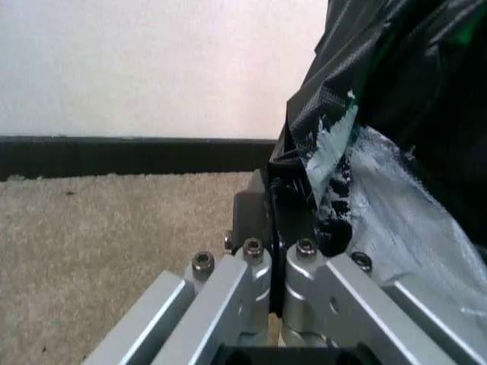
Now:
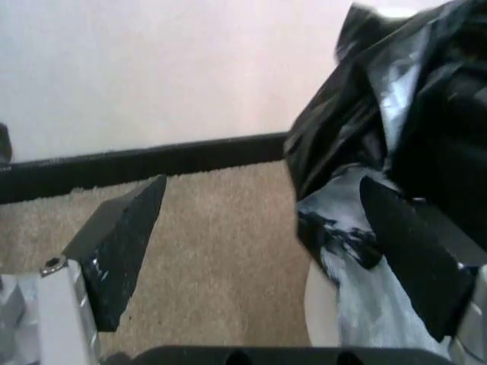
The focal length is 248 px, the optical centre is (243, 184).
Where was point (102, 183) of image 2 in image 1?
[48, 173]
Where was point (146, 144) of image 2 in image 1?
[106, 132]
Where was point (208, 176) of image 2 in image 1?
[180, 179]
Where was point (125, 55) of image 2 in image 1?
[80, 19]
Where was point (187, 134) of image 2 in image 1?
[157, 127]
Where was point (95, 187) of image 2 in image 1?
[40, 177]
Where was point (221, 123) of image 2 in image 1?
[199, 119]
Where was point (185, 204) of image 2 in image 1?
[147, 208]
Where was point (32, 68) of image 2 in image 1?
out of view
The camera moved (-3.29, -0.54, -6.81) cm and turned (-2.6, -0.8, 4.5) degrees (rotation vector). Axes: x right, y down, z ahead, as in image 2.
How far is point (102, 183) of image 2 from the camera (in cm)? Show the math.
Same point in image 1: (48, 173)
Lens distortion: small
Without the rotation = (48, 173) rotated by (2.6, 0.8, -4.5) degrees = (53, 177)
Shift in x = 53 - 102 = -49 px
Pixels from centre = 53 - 243 = -190 px
Depth = (focal length * move right - pixels from centre * move ahead) / shift = (248 * (-3.29) - (-190) * (-6.81)) / (-49) = (-815.92 - 1293.9) / (-49) = -2109.82 / (-49) = 43.1 cm
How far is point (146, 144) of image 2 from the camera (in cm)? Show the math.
Same point in image 1: (106, 132)
Lens distortion: small, but non-square pixels can throw off triangulation
Estimated depth ~ 43.9 cm
